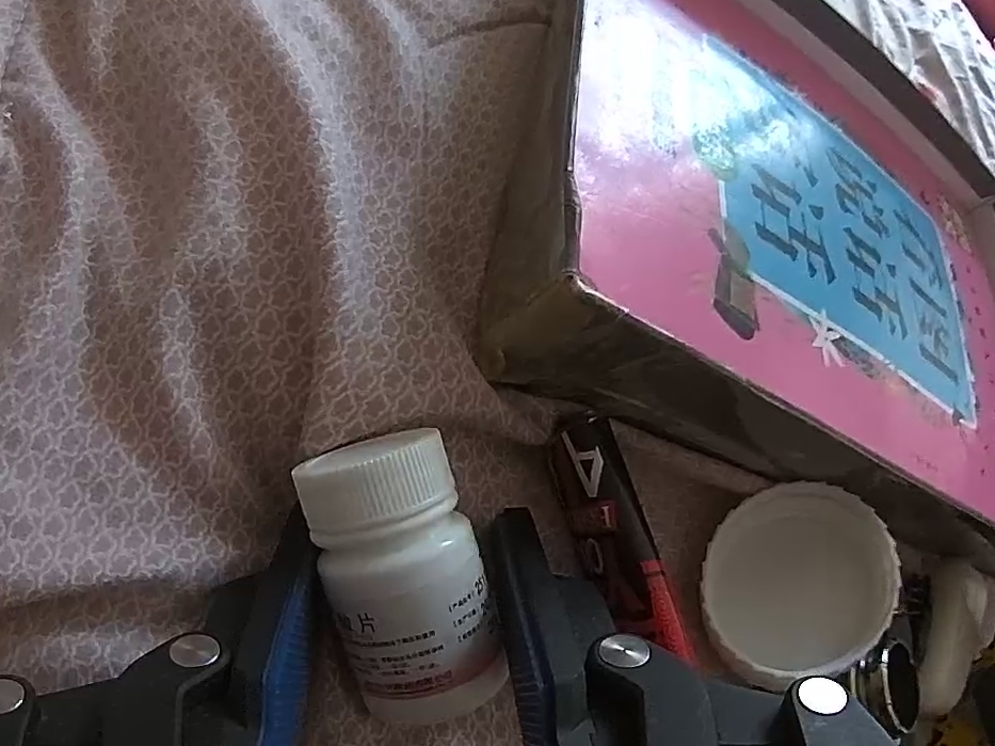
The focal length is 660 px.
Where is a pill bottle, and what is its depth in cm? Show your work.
Pixel: (401, 559)
Endpoints: (329, 602), (480, 558)
Size in pixels = √((480 − 329)² + (602 − 558)²) = 157 px
Physical size ≈ 2.4 cm
Depth = focal length × physical size ÷ size in pixels = 660 × 2.4 ÷ 157 = 10.1 cm
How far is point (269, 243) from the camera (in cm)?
11.8
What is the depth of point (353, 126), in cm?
14.1
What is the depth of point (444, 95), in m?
0.154
